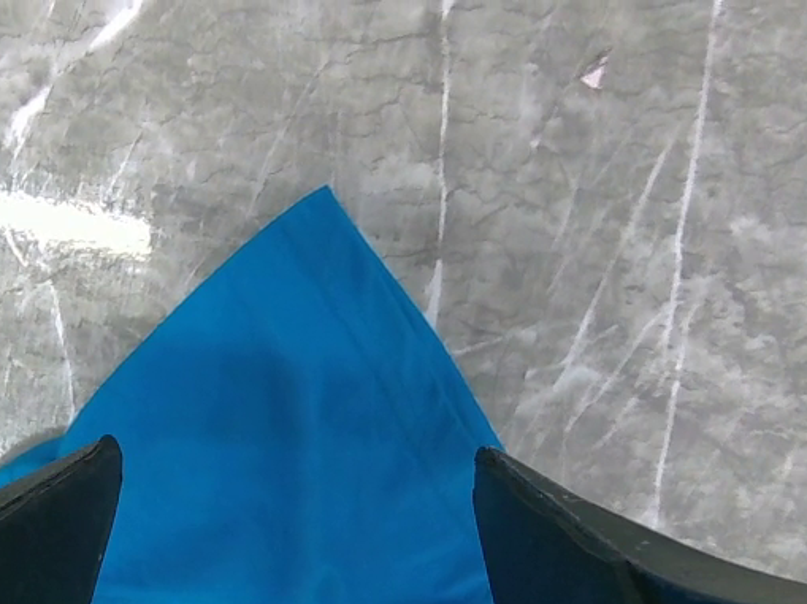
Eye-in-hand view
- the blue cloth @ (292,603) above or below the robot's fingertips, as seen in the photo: below
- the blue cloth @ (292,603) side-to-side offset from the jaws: 0.4 cm to the left
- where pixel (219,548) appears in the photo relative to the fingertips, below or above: below
